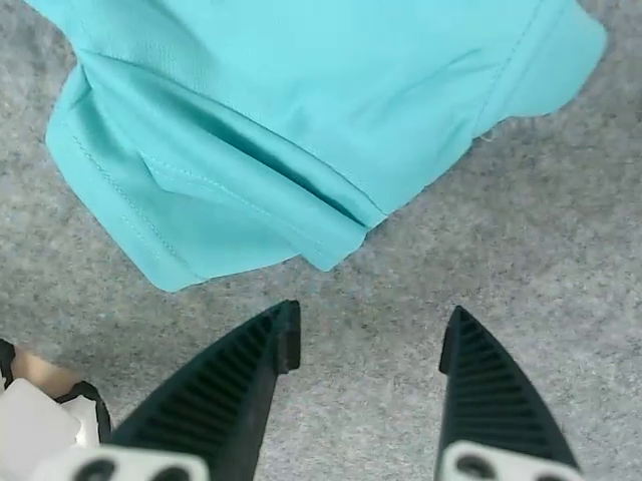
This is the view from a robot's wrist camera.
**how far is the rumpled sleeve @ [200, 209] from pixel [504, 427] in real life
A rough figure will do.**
0.17 m

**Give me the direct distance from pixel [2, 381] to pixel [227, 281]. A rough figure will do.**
0.13 m

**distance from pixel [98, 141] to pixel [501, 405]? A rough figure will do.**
0.18 m

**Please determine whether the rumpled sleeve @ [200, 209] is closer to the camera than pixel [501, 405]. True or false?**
False

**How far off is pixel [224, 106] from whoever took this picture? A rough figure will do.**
0.20 m

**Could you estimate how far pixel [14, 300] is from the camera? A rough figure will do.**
0.23 m

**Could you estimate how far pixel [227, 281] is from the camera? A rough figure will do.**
0.24 m

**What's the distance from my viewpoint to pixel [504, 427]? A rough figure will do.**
0.08 m

